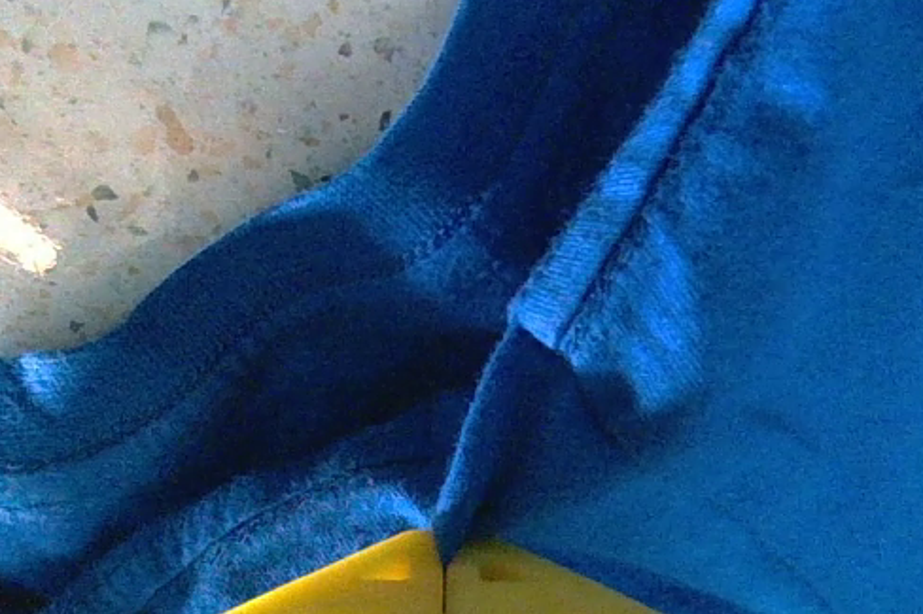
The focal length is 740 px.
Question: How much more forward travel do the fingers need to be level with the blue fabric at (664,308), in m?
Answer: 0.027 meters

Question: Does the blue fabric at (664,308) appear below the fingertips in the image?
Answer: no

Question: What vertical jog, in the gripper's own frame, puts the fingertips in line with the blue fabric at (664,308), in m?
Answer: up: 0.024 meters

